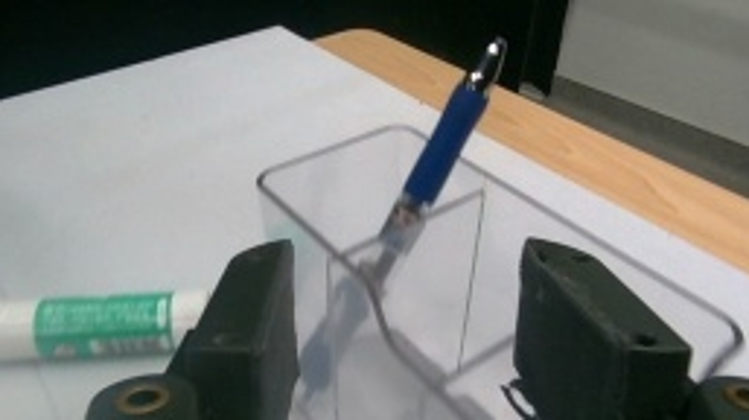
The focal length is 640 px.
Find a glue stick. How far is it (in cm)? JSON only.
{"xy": [132, 322], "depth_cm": 26.1}
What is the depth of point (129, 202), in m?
0.366
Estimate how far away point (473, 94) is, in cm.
19.2
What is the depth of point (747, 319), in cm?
28.4
